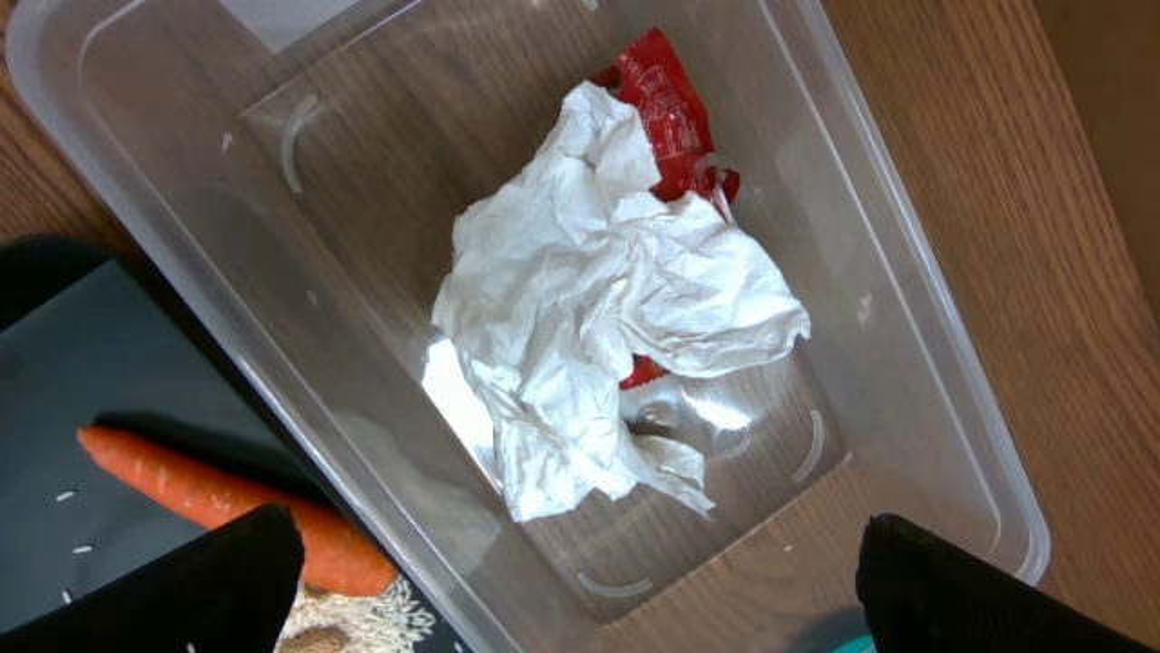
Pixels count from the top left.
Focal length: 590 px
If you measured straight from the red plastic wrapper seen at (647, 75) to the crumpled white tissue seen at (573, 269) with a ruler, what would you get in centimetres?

7.6 centimeters

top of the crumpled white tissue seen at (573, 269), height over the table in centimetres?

5.6 centimeters

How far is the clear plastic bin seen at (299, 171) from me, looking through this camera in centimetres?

23.5 centimeters

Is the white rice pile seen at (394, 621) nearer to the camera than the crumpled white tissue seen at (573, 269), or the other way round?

the crumpled white tissue

